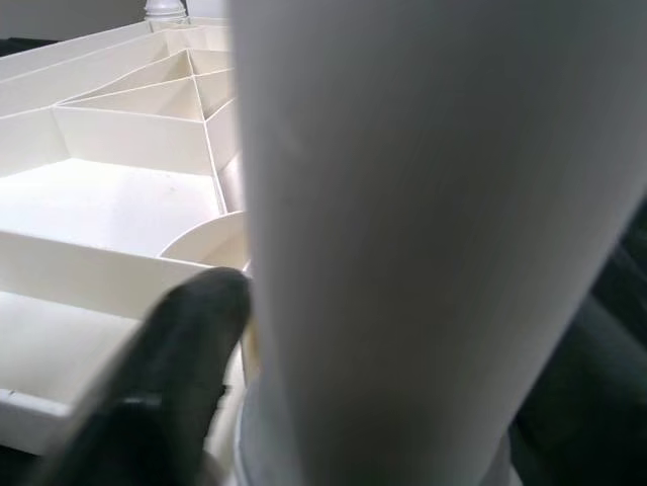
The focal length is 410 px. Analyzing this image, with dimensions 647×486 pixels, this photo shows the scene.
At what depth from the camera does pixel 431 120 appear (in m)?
0.042

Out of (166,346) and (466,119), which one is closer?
(466,119)

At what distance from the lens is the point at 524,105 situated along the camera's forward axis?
0.129 ft

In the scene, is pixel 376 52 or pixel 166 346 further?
pixel 166 346

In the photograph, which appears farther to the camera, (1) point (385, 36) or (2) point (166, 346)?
(2) point (166, 346)

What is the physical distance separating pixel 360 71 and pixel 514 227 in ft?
0.081

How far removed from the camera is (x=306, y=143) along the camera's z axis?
4.5 cm

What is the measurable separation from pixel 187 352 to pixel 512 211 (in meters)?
0.052

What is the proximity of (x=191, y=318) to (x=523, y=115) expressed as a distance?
0.191 ft

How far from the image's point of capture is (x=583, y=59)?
0.037 meters

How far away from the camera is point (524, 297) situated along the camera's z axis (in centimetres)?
5.3

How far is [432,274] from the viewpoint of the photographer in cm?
5.0

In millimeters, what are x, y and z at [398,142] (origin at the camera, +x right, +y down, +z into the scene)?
(8, -10, 43)

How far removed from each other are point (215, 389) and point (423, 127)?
2.04 inches

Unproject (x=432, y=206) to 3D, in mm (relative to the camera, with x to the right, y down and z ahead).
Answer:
(12, -4, 47)

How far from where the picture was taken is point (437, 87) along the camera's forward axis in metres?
0.039

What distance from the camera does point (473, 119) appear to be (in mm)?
41

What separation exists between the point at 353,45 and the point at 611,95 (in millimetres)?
25

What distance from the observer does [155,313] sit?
0.071 m

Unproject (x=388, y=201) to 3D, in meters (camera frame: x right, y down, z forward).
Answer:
(0.007, -0.004, 0.047)
